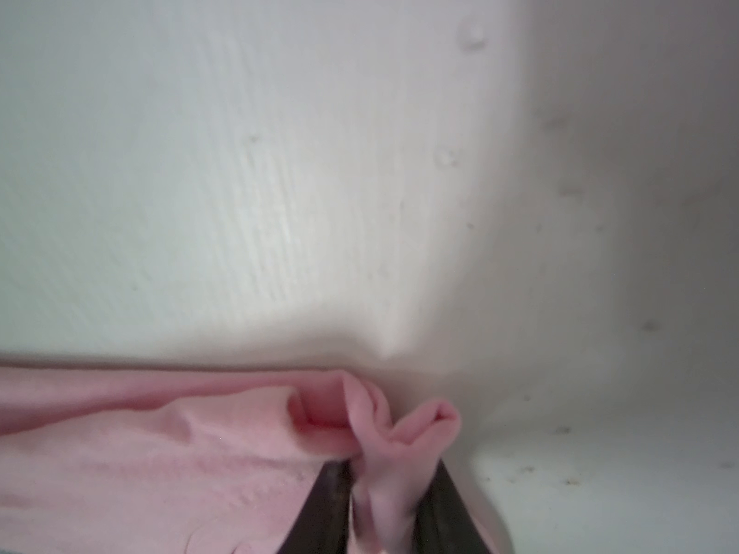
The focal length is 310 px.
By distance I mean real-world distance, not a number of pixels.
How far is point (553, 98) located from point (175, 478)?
0.129m

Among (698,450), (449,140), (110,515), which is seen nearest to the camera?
(449,140)

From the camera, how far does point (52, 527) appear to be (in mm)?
129

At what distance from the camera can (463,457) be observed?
0.307 ft

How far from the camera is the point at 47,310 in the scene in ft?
0.289

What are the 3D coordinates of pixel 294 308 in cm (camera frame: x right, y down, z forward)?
(-1.7, 0.7, 7.2)

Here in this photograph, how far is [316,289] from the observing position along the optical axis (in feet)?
0.223

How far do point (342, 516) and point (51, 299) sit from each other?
3.53 inches

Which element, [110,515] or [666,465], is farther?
[110,515]

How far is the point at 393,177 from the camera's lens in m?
0.052

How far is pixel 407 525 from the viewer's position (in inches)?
2.86

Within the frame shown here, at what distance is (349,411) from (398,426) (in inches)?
0.48

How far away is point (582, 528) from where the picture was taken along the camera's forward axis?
10.6cm

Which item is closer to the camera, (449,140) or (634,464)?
(449,140)

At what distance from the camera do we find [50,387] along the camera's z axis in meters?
0.091

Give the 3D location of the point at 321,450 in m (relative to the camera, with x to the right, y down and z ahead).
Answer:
(-0.012, 0.040, 0.077)

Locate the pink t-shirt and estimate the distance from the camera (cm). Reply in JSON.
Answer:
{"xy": [90, 479], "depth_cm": 10.2}

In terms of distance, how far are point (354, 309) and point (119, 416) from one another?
7.2cm
